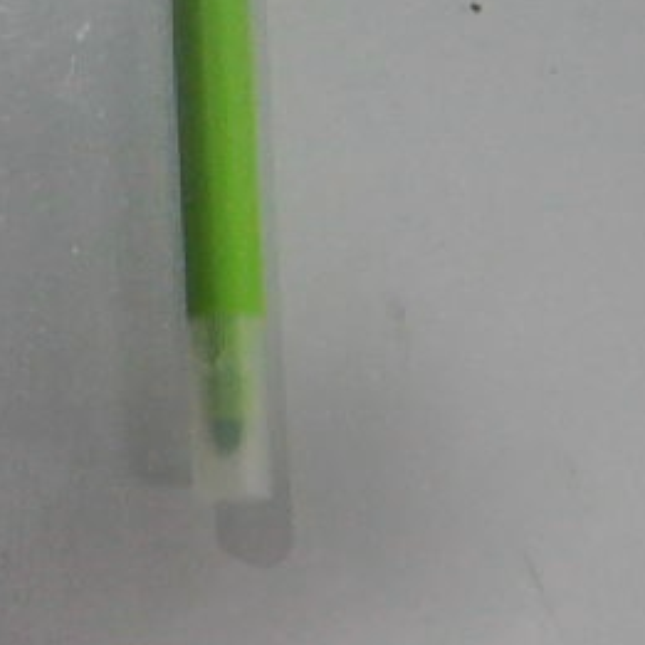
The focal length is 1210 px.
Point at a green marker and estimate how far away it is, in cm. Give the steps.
Position in the image: (240, 297)
Edges: (184, 199), (258, 196)
Span in the image = sqrt((258 - 184)**2 + (199 - 196)**2) = 74 px
Actual span ~ 1.6 cm
Distance from the camera = focal length * actual span / span in the image = 1210 * 1.6 / 74 = 26.2 cm
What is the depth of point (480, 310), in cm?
25.4
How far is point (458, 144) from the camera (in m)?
0.26
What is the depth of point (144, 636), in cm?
24.9
